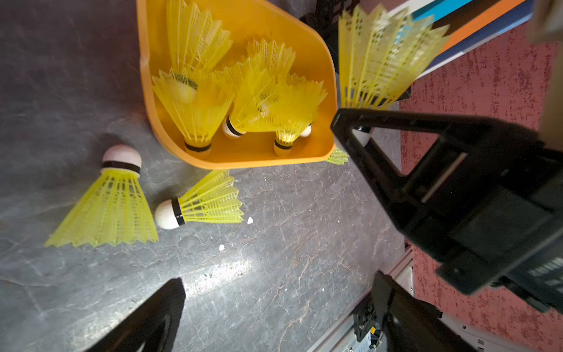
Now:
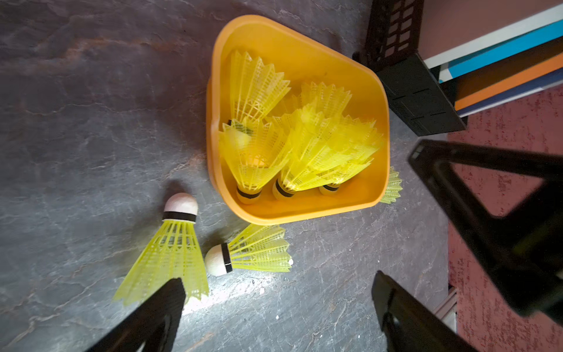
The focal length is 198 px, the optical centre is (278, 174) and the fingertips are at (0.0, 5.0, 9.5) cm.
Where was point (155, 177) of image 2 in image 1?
[90, 130]
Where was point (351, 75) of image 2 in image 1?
[295, 35]
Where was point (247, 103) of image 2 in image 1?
[187, 52]
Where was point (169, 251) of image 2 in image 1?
[109, 199]
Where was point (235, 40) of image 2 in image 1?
out of view
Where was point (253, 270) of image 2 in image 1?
[207, 222]
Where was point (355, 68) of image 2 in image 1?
[298, 26]
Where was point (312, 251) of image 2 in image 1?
[272, 210]
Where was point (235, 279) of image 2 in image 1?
[191, 236]
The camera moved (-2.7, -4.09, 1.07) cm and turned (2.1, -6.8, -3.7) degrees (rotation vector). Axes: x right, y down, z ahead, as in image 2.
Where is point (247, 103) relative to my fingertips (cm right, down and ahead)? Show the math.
Same point in image 1: (187, 52)
Lens distortion: small, but non-square pixels can throw off triangulation
Depth ≈ 18.5 cm
Right of the camera ≈ -3.0 cm
Down from the camera ≈ -6.3 cm
From the fingertips = (right, down, depth) - fingertips = (-3.0, -6.3, 18.5) - (0.0, 5.0, 9.5) = (-3.0, -11.3, 9.0) cm
Between the fingers? no
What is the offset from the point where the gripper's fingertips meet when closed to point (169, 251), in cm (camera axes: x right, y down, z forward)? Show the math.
Same point in image 1: (109, 199)
Lens distortion: small
Corrected for the turn = (109, 199) rotated by (-2.1, 6.8, 3.7) degrees = (144, 195)
Parallax in y = 195 - 251 = -56 px
Pixels from centre = 195 - 174 = 21 px
Depth = (focal length × move down - pixels from centre × move ahead) / parallax = (198 × (-4.09) - 21 × 1.07) / (-56) = (-809.82 - 22.47) / (-56) = -832.29 / (-56) = 14.9 cm
Right of the camera ≈ -8.2 cm
Down from the camera ≈ 5.4 cm
From the fingertips = (right, down, depth) - fingertips = (-8.2, 5.4, 14.9) - (0.0, 5.0, 9.5) = (-8.2, 0.4, 5.4) cm
Between the fingers? no
